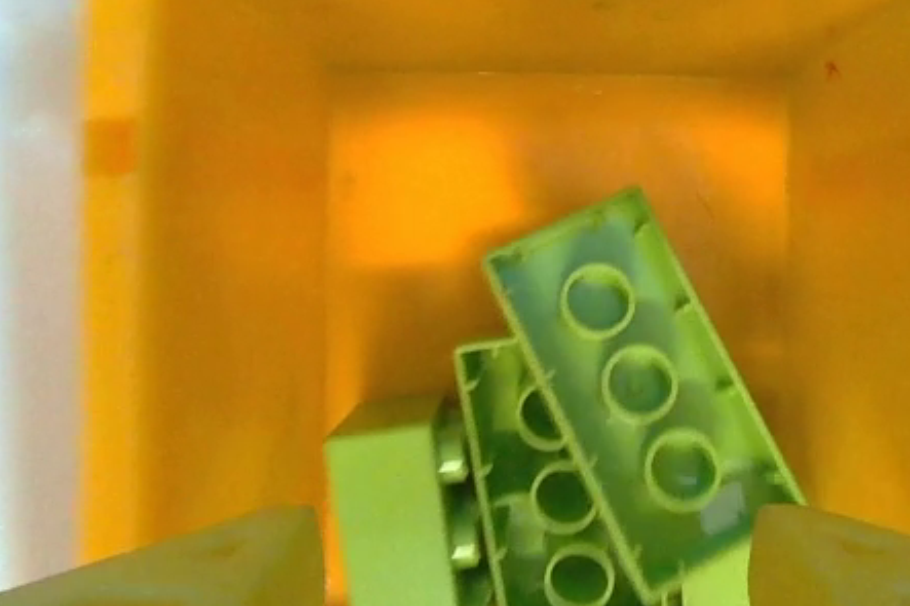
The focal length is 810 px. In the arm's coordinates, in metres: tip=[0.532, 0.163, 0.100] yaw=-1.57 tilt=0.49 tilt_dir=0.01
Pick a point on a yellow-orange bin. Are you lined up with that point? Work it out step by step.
Yellow-orange bin: at (212, 157)
Going straight down, the gripper lands at: (535, 443)
Gap right in the image ~ -0.044 m
Gap up in the image ~ 0.048 m
Image right, in the arm's axes = (cos(yaw), sin(yaw)) = (cos(-1.57), sin(-1.57)) = (0.001, -1.000)
Image up, in the arm's axes = (-sin(yaw), cos(yaw)) = (1.000, 0.001)
Move = gap right * image right + gap up * image up = -0.044 * (0.001, -1.000) + 0.048 * (1.000, 0.001) = (0.048, 0.044) m
Target = tip + move = (0.532, 0.163) + (0.048, 0.044) = (0.580, 0.207) m
Length of the move = sqrt(0.048**2 + 0.044**2) = 0.065 m
Lined up (within 0.02 m)? 0.065 >= 0.02, so no
